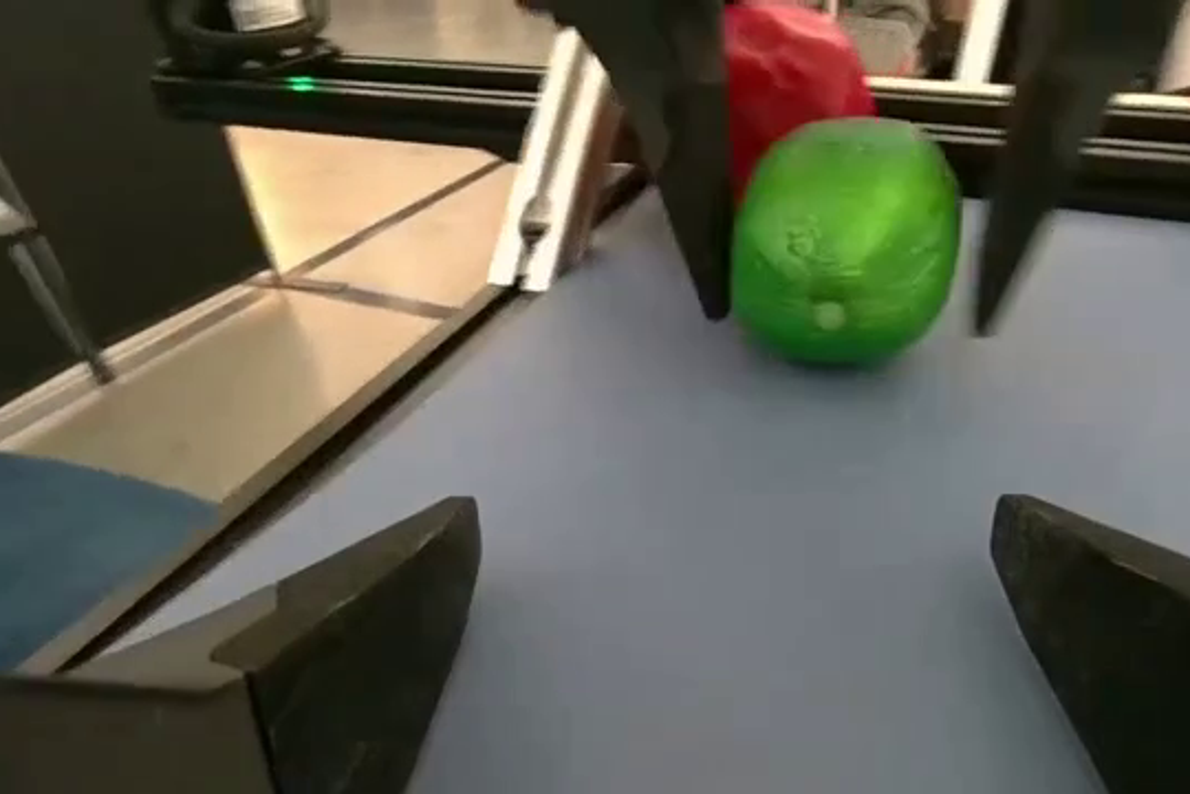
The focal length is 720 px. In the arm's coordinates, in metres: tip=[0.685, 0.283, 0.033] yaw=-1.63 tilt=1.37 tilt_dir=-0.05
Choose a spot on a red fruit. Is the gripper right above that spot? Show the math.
Red fruit: pixel (798, 87)
Going straight down, the gripper lands at: (735, 571)
Offset right in the picture ≈ 0.023 m
Offset up in the picture ≈ 0.101 m
Picture right, in the arm's axes = (cos(yaw), sin(yaw)) = (cos(-1.63), sin(-1.63)) = (-0.059, -0.998)
Picture up, in the arm's axes = (-sin(yaw), cos(yaw)) = (0.998, -0.059)
Move = offset right × picture right + offset up × picture up = 0.023 × (-0.059, -0.998) + 0.101 × (0.998, -0.059) = (0.099, -0.029) m
Goal = tip + move = (0.685, 0.283) + (0.099, -0.029) = (0.784, 0.254) m
Length of the move = √(0.099² + (-0.029)²) = 0.103 m
Lined up (within 0.02 m)? 0.103 ≥ 0.02, so no
